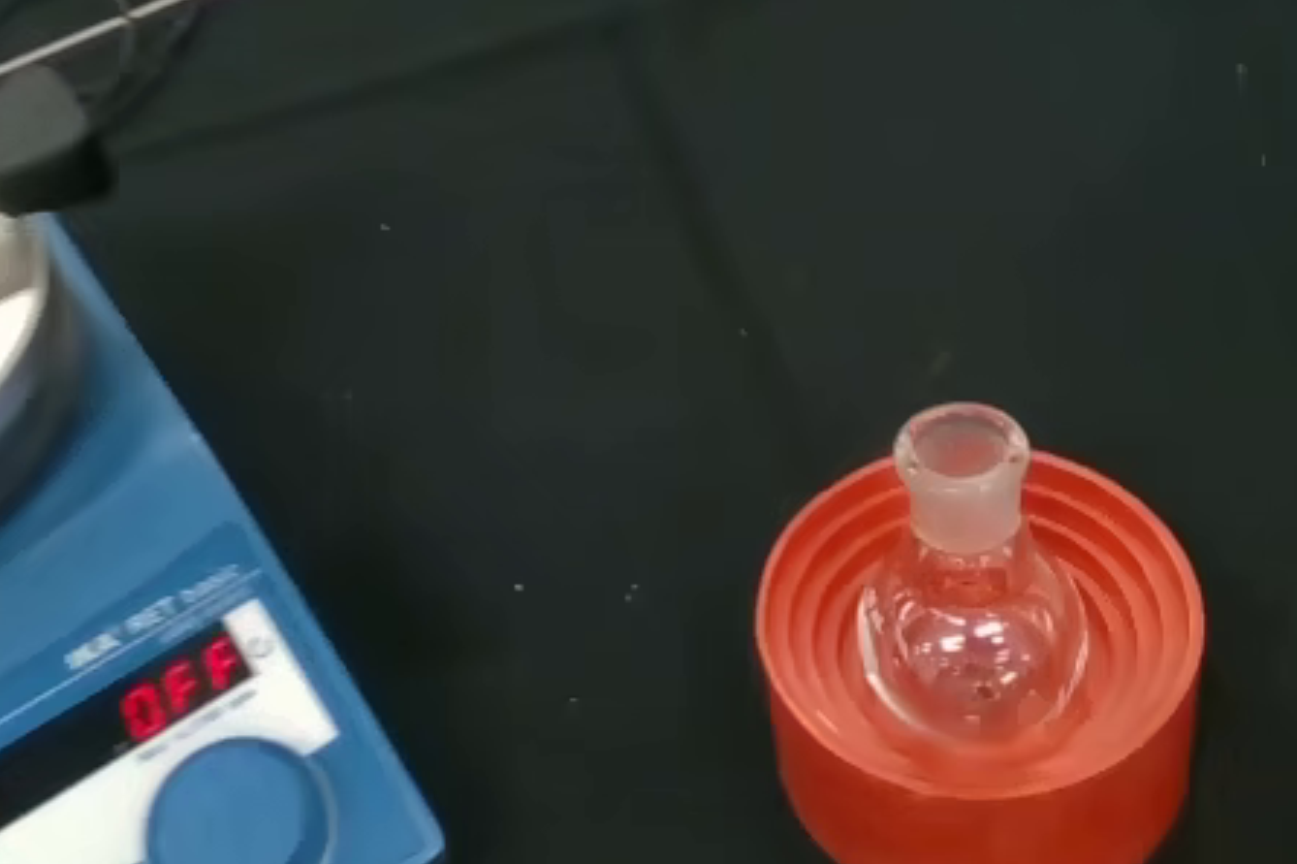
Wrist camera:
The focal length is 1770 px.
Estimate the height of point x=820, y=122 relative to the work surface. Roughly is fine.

0mm

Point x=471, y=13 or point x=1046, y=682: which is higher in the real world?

point x=1046, y=682

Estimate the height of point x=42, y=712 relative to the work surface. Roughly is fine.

50mm

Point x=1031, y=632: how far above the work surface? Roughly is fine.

52mm

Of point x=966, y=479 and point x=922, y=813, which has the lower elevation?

point x=922, y=813

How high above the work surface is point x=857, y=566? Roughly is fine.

42mm

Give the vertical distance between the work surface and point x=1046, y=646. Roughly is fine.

49mm

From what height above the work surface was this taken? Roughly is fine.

376mm

